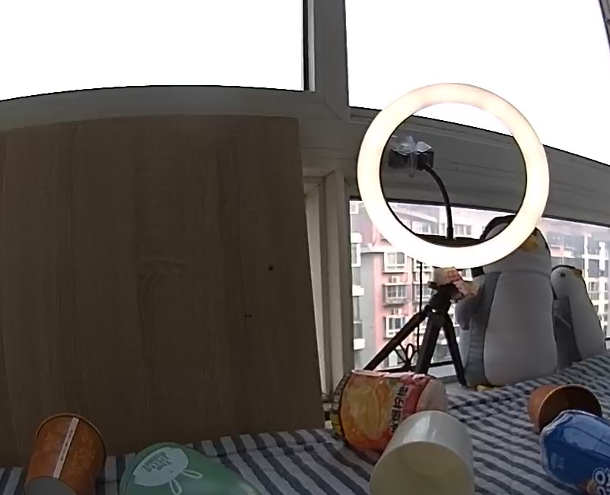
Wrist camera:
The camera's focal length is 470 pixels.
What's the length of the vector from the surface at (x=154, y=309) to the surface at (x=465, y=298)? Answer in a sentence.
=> The surface at (x=465, y=298) lies at a distance from the surface at (x=154, y=309) of about 44.3 centimeters.
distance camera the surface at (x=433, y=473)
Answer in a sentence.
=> The distance between the camera and the surface at (x=433, y=473) comes out to 28.1 centimeters.
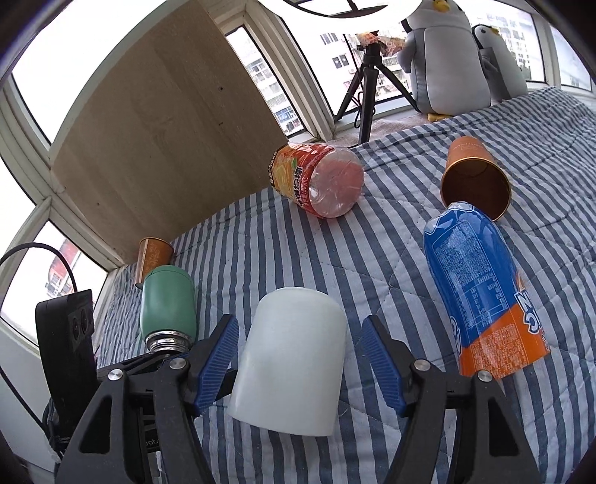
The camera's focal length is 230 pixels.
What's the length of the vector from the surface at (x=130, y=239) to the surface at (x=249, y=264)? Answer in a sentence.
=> The surface at (x=249, y=264) lies at a distance from the surface at (x=130, y=239) of about 42.2 centimeters.
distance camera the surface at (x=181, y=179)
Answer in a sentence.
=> The distance between the camera and the surface at (x=181, y=179) comes out to 39.1 centimeters.
